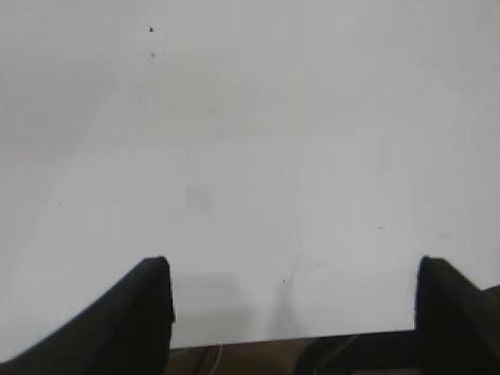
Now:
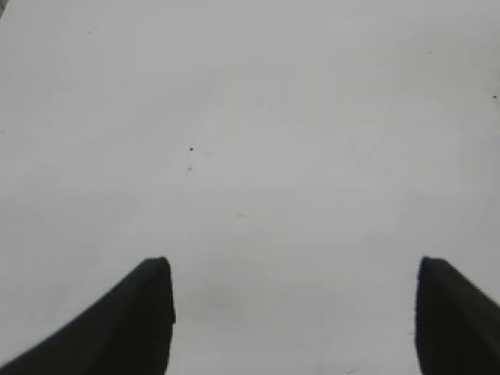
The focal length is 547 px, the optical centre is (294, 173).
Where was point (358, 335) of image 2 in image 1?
[331, 233]
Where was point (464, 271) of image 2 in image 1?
[436, 167]
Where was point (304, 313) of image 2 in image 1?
[280, 213]
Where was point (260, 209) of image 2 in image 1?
[231, 102]
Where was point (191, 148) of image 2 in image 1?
[150, 30]
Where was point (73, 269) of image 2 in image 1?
[43, 172]
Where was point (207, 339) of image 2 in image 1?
[187, 240]
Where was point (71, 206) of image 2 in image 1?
[27, 100]
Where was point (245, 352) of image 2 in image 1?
[224, 252]
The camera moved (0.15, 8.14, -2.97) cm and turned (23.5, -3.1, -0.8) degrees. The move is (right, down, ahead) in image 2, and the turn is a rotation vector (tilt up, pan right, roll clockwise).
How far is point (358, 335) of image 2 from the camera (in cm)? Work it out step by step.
Same point in image 1: (331, 233)
Lens distortion: small
Corrected for the turn = (331, 233) rotated by (-23.5, 3.1, 0.8) degrees = (366, 488)
Parallax in y = 488 - 335 = 153 px
Pixels from centre = 488 - 173 = 315 px
Depth = (focal length * move down - pixels from centre * move ahead) / parallax = (547 * 8.14 - 315 * (-2.97)) / 153 = (4452.58 - (-935.55)) / 153 = 5388.13 / 153 = 35.2 cm
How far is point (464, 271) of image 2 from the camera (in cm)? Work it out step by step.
Same point in image 1: (436, 167)
Lens distortion: small
Corrected for the turn = (436, 167) rotated by (-23.5, 3.1, 0.8) degrees = (481, 408)
Parallax in y = 408 - 271 = 137 px
Pixels from centre = 408 - 173 = 235 px
Depth = (focal length * move down - pixels from centre * move ahead) / parallax = (547 * 8.14 - 235 * (-2.97)) / 137 = (4452.58 - (-697.95)) / 137 = 5150.53 / 137 = 37.6 cm
